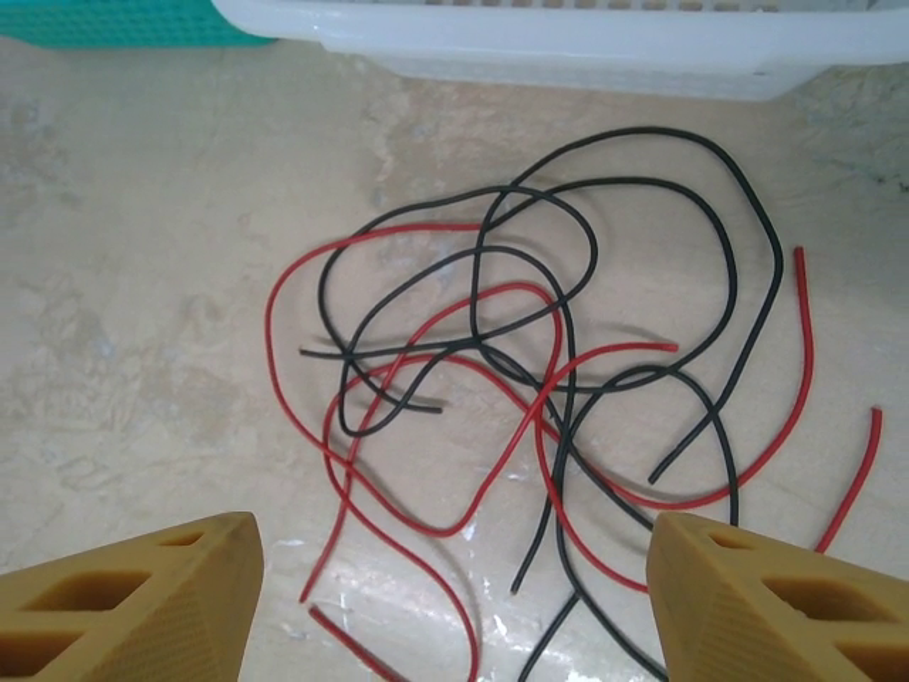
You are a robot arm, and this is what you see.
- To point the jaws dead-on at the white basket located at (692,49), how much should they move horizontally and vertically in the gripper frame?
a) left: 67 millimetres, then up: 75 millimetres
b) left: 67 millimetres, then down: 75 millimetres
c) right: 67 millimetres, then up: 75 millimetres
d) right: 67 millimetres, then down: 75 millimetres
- c
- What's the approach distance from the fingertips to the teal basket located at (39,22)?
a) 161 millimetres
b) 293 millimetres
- b
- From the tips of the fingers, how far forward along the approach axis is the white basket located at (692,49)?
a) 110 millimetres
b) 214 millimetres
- a
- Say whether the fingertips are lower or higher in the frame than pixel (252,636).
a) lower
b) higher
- b
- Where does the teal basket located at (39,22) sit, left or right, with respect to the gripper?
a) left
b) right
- a
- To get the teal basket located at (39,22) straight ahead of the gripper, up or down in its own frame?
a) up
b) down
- a
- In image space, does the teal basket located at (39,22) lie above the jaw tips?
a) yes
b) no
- a
